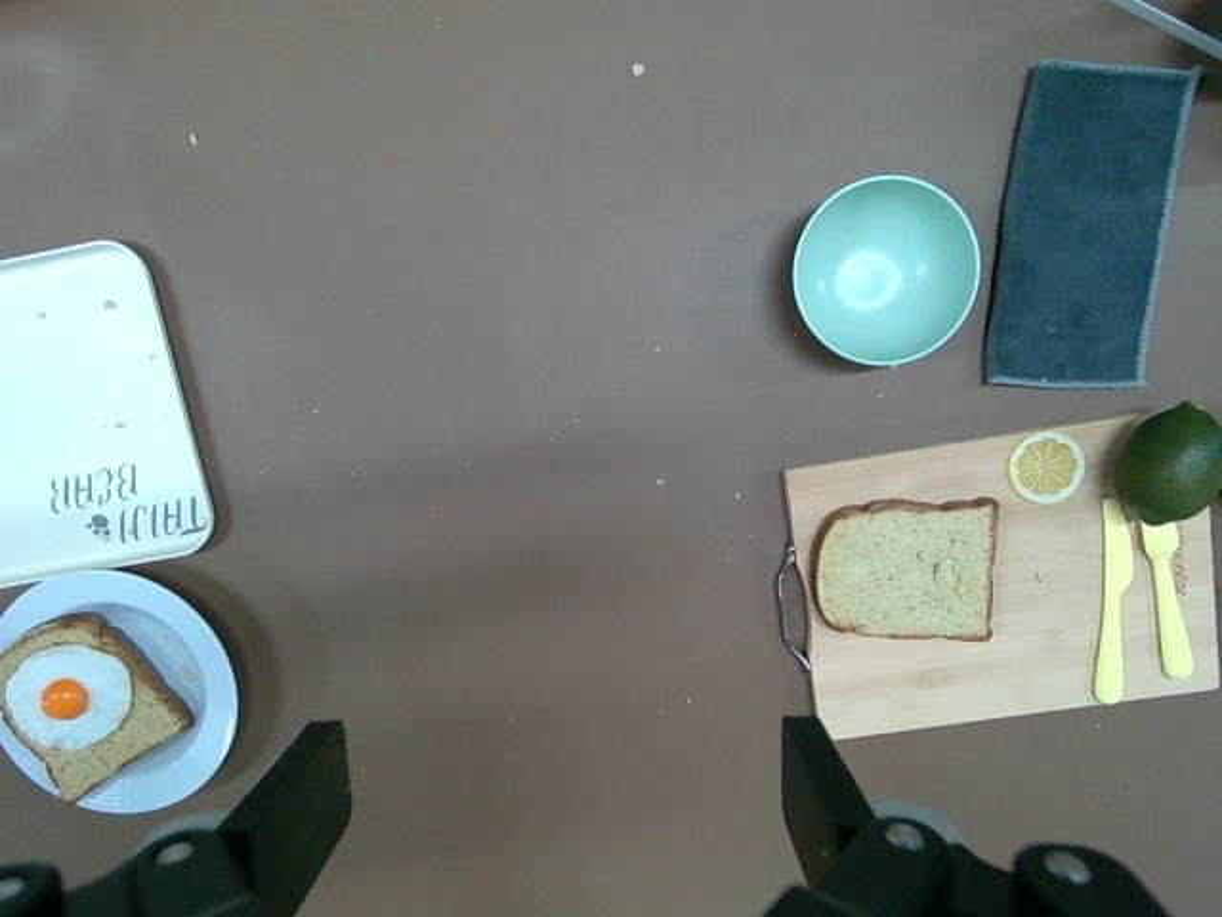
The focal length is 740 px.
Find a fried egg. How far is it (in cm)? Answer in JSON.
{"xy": [73, 703], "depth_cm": 60.6}
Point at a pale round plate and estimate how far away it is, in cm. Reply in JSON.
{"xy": [199, 669], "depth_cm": 62.8}
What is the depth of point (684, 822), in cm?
65.4
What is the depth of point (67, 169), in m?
0.59
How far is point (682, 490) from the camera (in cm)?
61.0
